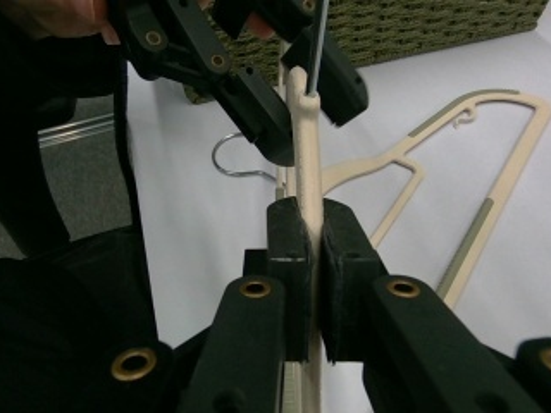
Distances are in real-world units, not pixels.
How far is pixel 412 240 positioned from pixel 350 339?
0.188m

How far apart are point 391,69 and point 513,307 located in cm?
24.3

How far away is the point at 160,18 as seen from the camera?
142mm

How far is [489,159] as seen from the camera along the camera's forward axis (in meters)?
0.292

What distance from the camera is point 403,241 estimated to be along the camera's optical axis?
9.88 inches

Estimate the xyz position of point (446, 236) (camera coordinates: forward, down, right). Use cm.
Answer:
(25.2, 2.0, 11.5)

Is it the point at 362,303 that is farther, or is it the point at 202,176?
the point at 202,176

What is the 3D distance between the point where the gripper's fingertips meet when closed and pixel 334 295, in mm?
37

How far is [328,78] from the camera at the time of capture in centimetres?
15.2

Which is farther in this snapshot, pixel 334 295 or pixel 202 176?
pixel 202 176

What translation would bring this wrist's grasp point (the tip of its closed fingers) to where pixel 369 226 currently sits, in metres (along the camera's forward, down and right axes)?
(0.147, 0.007, 0.057)

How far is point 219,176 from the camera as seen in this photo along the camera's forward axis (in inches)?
11.50

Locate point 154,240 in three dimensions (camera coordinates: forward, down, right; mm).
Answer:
(259, 23, -84)

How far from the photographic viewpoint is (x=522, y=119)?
0.317m

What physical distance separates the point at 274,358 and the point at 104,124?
4.799 feet

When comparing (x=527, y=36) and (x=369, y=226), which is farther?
(x=527, y=36)

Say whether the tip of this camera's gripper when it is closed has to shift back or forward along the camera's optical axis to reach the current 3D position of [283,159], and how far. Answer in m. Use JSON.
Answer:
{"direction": "forward", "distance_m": 0.041}

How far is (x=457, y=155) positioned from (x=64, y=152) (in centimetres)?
131.6

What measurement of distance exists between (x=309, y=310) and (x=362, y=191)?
20.9 centimetres

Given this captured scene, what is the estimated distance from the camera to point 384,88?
34.9cm

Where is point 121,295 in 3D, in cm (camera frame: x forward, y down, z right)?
(37.3, 8.9, -15.5)

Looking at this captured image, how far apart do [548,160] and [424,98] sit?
110 millimetres

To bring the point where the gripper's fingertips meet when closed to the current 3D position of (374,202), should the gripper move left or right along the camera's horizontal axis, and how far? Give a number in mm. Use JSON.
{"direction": "right", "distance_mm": 64}

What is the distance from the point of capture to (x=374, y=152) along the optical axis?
301 mm

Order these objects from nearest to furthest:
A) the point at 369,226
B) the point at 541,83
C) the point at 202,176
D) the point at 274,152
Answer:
the point at 274,152 < the point at 369,226 < the point at 202,176 < the point at 541,83

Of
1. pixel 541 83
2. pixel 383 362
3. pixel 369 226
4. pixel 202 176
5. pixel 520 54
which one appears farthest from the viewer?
pixel 520 54

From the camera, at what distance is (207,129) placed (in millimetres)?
325
